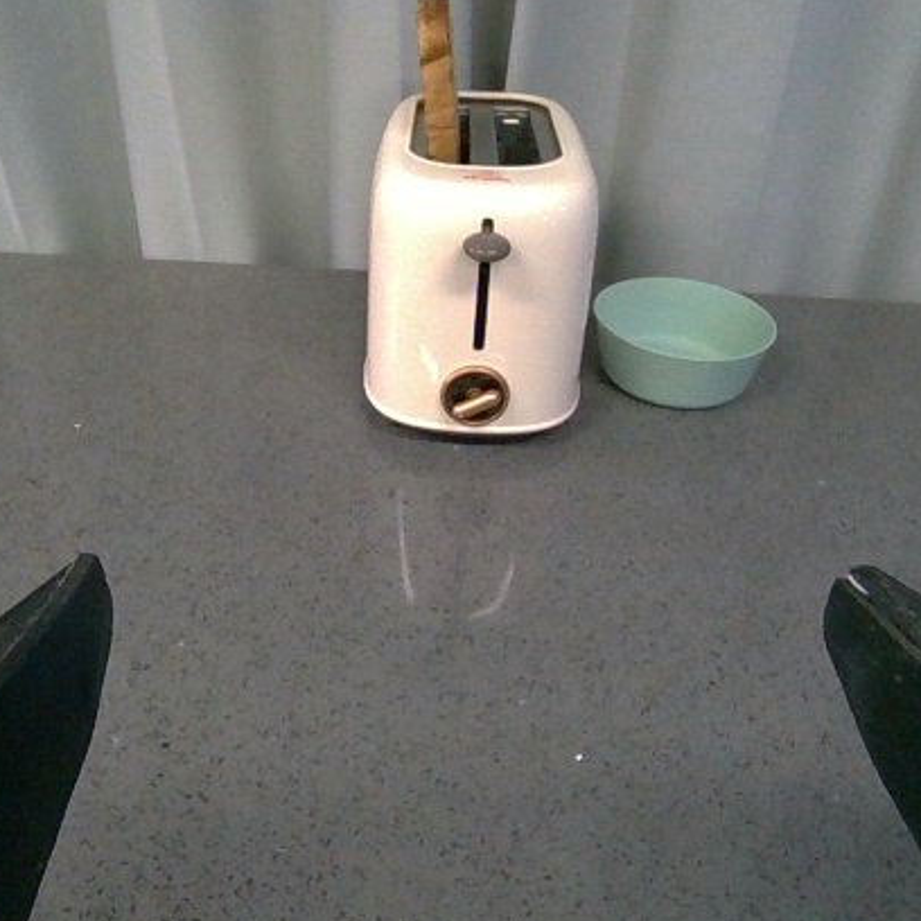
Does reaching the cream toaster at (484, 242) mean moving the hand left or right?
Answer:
right
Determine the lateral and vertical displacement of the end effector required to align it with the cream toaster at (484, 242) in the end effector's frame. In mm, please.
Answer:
right 44, then down 89
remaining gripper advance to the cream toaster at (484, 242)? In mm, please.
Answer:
359
